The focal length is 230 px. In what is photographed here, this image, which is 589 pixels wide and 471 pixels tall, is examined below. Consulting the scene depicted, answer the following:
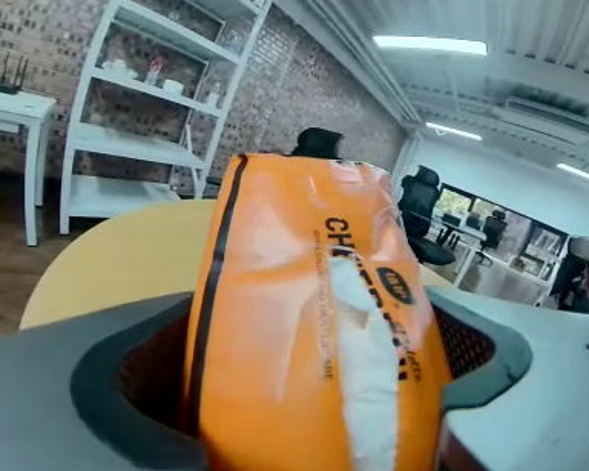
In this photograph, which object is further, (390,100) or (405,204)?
(390,100)

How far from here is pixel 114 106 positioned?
1429 millimetres

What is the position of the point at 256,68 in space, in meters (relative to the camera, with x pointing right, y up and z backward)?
(-0.435, 1.727, -2.022)

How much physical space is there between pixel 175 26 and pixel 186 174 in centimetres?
141.4

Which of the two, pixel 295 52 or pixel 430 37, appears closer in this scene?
pixel 430 37

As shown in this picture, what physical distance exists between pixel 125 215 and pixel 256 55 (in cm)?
233.8

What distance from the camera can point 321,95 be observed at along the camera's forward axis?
282.2cm

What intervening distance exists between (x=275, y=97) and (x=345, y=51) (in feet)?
4.712

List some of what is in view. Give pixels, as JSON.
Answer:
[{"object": "orange packet", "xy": [321, 350]}]

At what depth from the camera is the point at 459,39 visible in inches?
46.75

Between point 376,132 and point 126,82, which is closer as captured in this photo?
point 126,82

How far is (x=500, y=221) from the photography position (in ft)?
13.495

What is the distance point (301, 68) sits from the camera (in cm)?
236.2

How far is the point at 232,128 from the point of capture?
7.357ft

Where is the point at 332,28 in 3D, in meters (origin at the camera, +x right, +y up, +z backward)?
(0.460, 2.670, -2.228)

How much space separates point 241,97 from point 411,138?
15.611 ft

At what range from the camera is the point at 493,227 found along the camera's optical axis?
4.241m

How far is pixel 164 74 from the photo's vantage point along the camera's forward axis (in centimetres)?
153.9
